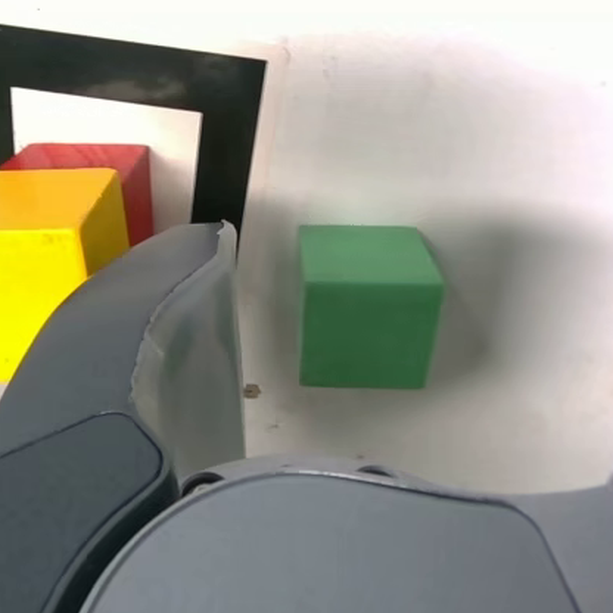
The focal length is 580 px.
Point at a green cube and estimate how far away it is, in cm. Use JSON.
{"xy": [373, 285], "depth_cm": 16.4}
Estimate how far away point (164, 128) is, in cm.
18.5
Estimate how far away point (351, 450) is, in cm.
25.0
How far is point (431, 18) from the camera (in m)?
0.164
